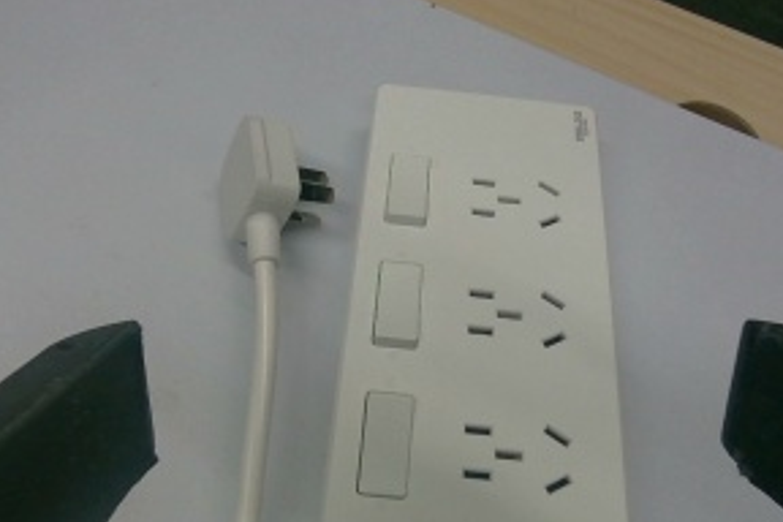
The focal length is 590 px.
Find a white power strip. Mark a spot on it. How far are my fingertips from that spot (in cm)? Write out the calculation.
Where the fingertips would meet: pixel (426, 338), depth ≈ 11.2 cm
White power strip: pixel (485, 387), depth ≈ 17.5 cm
Forward = object depth - fingertip depth = 17.5 - 11.2 = 6.3 cm
Right of the fingertips ≈ 2.2 cm
Down from the fingertips ≈ 1.8 cm
Distance = √(forward² + right² + down²) = √(6.3² + 2.2² + 1.8²) = 6.9 cm
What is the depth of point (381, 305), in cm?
18.5
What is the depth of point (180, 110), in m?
0.25
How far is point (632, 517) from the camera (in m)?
0.18
